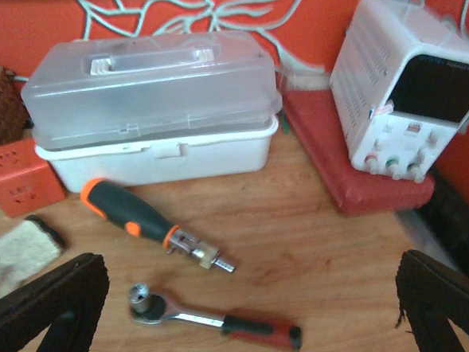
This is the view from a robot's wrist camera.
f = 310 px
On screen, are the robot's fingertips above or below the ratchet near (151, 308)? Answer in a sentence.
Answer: In the frame, the robot's fingertips are above the ratchet near (151, 308).
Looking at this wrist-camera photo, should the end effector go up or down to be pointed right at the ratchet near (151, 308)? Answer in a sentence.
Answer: Camera frame says down.
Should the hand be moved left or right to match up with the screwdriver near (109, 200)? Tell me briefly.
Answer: Going by the photo, left.
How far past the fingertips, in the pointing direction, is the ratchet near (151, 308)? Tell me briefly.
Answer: 0.108 m more.
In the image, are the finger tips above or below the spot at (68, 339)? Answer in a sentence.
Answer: In the image, the finger tips are above the spot at (68, 339).
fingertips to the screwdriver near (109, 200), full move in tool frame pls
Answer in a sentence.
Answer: You'd move 0.152 m left, 0.112 m down and 0.197 m forward.
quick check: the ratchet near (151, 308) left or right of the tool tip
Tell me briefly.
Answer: Left.
